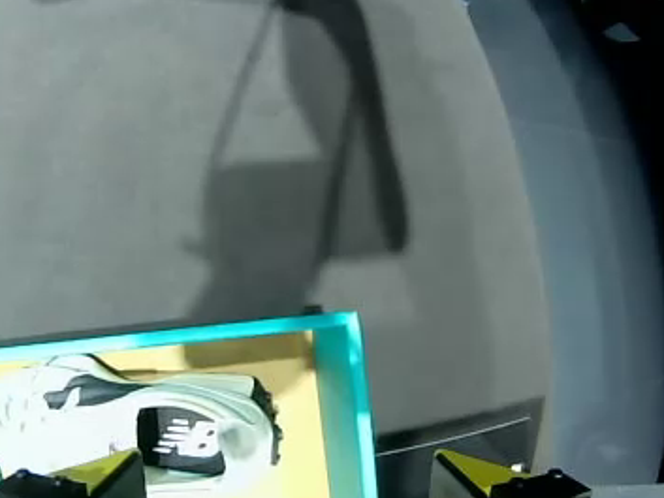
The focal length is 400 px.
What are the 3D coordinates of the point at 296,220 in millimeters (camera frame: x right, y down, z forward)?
(-33, -27, 376)

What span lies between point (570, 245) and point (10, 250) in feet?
5.37

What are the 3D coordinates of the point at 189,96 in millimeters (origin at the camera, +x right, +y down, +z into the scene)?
(-145, -165, 380)

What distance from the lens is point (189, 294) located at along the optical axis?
1.126 feet

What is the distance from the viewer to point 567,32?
165.0 cm

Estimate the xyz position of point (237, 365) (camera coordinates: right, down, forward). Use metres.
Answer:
(-0.083, 0.102, 0.335)

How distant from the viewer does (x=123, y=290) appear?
0.33 m

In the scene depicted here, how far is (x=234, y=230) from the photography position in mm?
363

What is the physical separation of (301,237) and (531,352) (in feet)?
0.94

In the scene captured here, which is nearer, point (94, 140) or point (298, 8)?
point (94, 140)

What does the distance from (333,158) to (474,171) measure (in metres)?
0.16

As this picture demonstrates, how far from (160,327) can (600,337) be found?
161.5cm

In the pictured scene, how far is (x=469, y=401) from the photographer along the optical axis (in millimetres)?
378

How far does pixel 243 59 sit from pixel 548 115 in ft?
4.98

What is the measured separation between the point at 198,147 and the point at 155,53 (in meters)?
0.14

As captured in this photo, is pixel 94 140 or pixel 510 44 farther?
pixel 510 44

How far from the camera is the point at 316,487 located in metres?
0.33

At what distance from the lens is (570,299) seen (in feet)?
4.32

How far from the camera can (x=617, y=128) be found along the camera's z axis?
5.163 feet

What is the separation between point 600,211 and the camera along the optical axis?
1430 mm

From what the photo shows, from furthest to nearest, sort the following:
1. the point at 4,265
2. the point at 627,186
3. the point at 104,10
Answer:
1. the point at 627,186
2. the point at 104,10
3. the point at 4,265

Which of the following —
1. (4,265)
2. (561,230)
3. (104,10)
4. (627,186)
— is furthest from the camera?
(627,186)

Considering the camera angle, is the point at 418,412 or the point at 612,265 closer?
the point at 418,412
